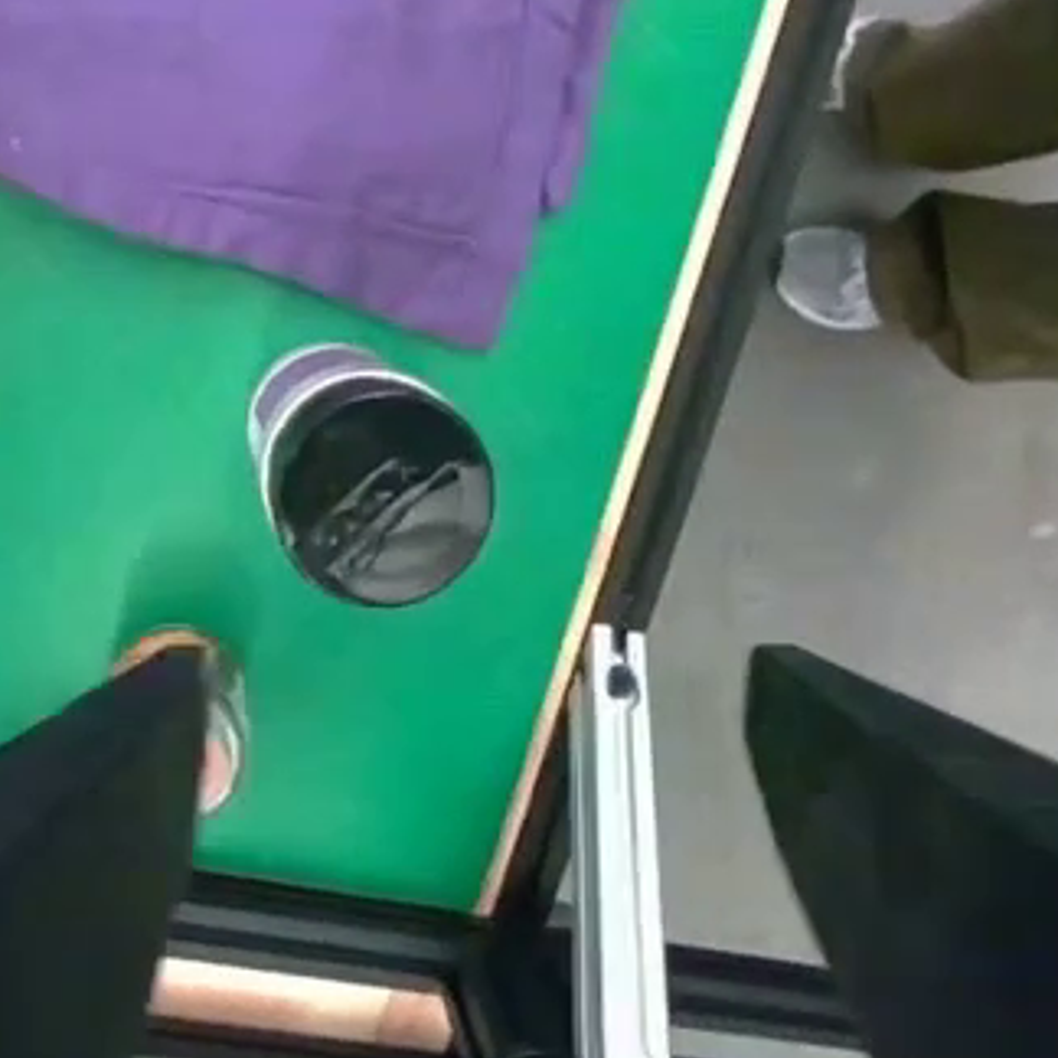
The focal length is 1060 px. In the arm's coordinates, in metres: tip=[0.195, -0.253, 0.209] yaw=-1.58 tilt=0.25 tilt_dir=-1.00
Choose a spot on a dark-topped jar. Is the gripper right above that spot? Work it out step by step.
Dark-topped jar: at (377, 491)
Spot straight below the gripper: (338, 502)
Gap right in the image ~ 0.007 m
Gap up in the image ~ 0.002 m
Image right, in the arm's axes = (cos(yaw), sin(yaw)) = (cos(-1.58), sin(-1.58)) = (-0.009, -1.000)
Image up, in the arm's axes = (-sin(yaw), cos(yaw)) = (1.000, -0.009)
Move = gap right * image right + gap up * image up = 0.007 * (-0.009, -1.000) + 0.002 * (1.000, -0.009) = (0.002, -0.007) m
Target = tip + move = (0.195, -0.253) + (0.002, -0.007) = (0.197, -0.260) m
Length of the move = sqrt(0.002**2 + (-0.007)**2) = 0.007 m
Lined up (within 0.02 m)? 0.007 < 0.02, so yes
